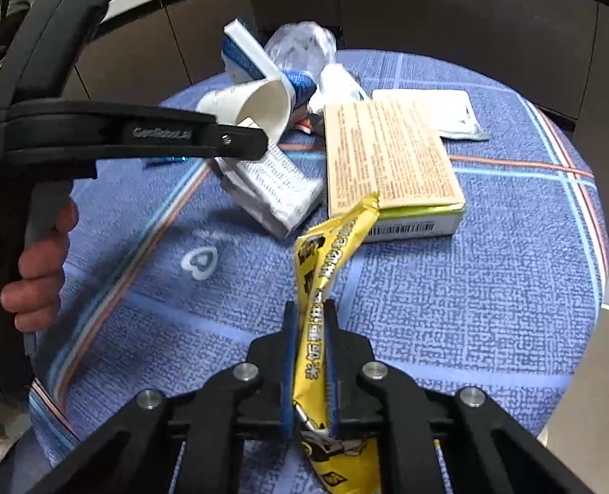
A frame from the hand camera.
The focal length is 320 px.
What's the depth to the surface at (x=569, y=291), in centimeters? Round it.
13 centimeters
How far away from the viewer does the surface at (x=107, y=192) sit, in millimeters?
283 millimeters
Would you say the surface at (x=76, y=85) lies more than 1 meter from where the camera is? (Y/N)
N
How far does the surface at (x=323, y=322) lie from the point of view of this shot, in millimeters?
102 millimeters
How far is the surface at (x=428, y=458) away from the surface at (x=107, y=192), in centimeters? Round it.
34 centimeters
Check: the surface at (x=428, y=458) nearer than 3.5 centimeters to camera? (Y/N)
N
